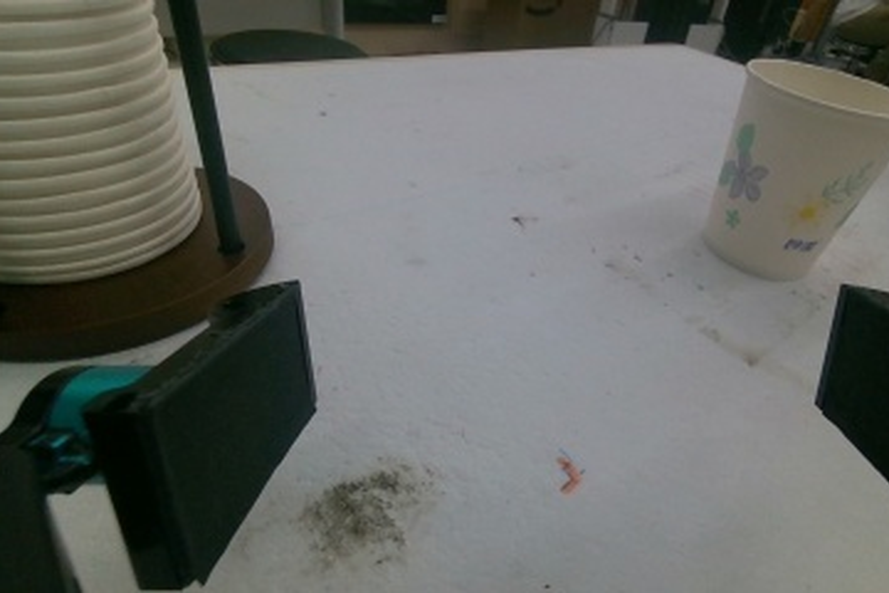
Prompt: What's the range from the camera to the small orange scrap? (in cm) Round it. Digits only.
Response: 15

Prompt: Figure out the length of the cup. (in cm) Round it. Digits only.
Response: 10

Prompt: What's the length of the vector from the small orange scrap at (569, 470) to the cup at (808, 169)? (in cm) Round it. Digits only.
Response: 15

